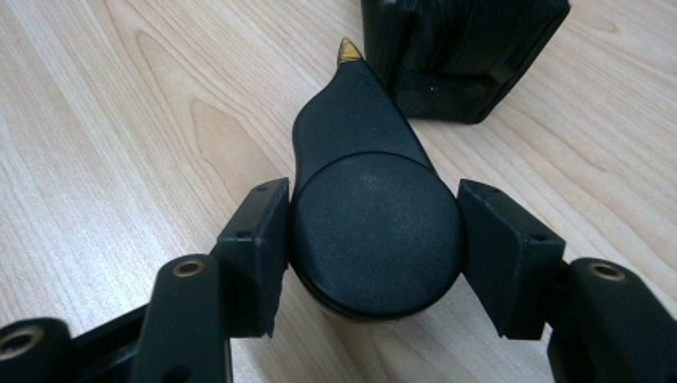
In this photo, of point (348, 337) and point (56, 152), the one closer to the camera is point (348, 337).
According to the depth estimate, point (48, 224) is 0.137 metres from the camera.
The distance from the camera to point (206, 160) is 0.153 metres.
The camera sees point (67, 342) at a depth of 0.057 metres.
